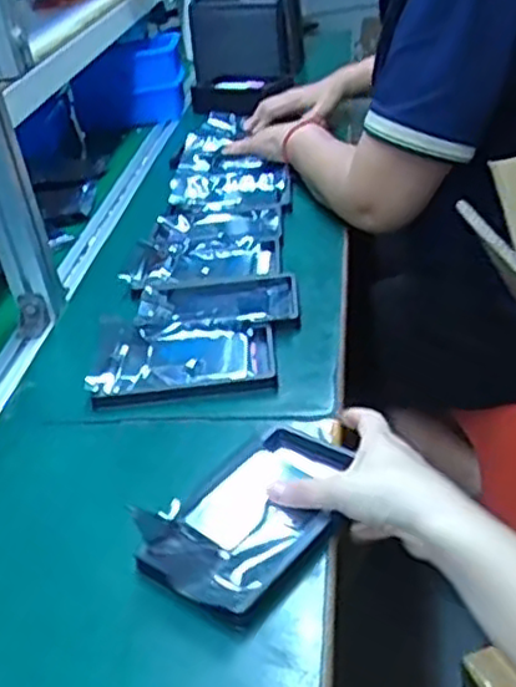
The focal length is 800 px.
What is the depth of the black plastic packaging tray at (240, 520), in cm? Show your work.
Edges: (309, 436), (169, 591)
Physical size ≈ 14.2 cm
Size in pixels = √((309 - 169)² + (591 - 436)²) = 209 px
Depth = focal length · physical size / size in pixels = 800 · 14.2 / 209 = 54.4 cm
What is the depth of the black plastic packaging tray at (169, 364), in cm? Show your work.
Edges: (84, 378), (275, 355)
Physical size ≈ 17.2 cm
Size in pixels = √((275 - 84)² + (378 - 355)²) = 192 px
Depth = focal length · physical size / size in pixels = 800 · 17.2 / 192 = 71.7 cm
